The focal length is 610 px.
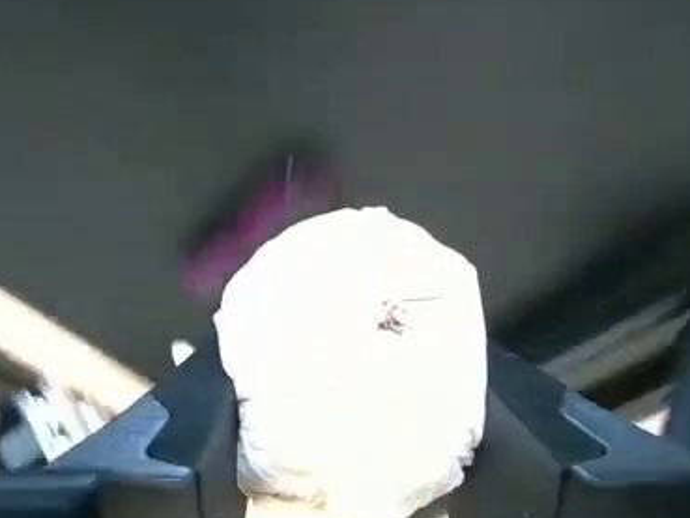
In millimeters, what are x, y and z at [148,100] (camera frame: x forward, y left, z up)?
(167, 56, 45)

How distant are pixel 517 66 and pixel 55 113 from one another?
0.135 metres

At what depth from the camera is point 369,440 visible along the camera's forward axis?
0.247ft

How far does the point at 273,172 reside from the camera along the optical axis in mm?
190

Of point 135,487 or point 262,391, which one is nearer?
point 135,487

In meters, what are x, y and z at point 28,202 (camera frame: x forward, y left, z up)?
(0.179, 0.097, 0.017)

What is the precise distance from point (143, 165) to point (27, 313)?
0.074 metres

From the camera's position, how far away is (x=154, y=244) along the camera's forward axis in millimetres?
198

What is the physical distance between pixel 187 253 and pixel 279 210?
0.122 feet

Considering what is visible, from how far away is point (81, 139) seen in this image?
0.559 ft

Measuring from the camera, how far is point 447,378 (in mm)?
79

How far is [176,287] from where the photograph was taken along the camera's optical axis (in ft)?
0.692

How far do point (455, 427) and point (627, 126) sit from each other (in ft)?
0.535

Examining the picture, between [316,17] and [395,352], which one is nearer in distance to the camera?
[395,352]

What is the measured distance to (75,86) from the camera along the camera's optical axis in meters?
0.160

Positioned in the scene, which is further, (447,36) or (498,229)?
(498,229)

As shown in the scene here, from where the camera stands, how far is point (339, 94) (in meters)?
0.178
